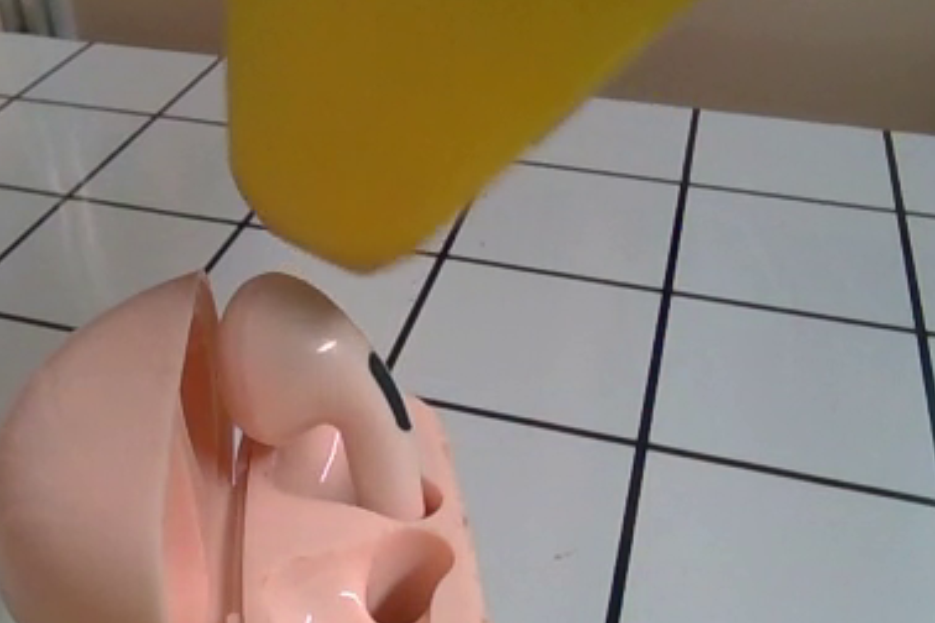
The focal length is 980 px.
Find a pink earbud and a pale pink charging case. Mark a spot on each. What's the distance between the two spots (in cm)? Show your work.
Pink earbud: at (317, 381), depth ≈ 8.2 cm
Pale pink charging case: at (117, 520), depth ≈ 6.5 cm
Gap in the image plane ≈ 1.6 cm
Depth gap = 8.2 - 6.5 = 1.7 cm
Straight-line distance = √(gap in the image plane² + depth gap²) = √(1.6² + 1.7²) = 2.3 cm
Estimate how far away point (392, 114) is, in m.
0.07
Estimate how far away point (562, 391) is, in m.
0.38
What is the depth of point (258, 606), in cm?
7.4
